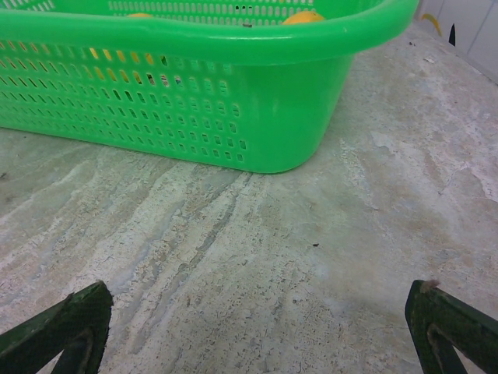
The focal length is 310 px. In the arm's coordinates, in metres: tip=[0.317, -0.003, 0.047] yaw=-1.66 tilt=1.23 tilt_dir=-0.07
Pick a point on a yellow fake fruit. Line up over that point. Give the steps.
Yellow fake fruit: at (310, 15)
Where the gripper would land: (263, 342)
Error right in the picture ≈ 0.041 m
Error up in the picture ≈ 0.207 m
Picture right, in the arm's axes = (cos(yaw), sin(yaw)) = (cos(-1.66), sin(-1.66)) = (-0.089, -0.996)
Picture up, in the arm's axes = (-sin(yaw), cos(yaw)) = (0.996, -0.089)
Move = error right * picture right + error up * picture up = 0.041 * (-0.089, -0.996) + 0.207 * (0.996, -0.089) = (0.203, -0.059) m
Goal = tip + move = (0.317, -0.003) + (0.203, -0.059) = (0.520, -0.062) m
Length of the move = sqrt(0.203^2 + (-0.059)^2) = 0.211 m
Lined up before moving (within 0.02 m)? 0.211 >= 0.02, so no
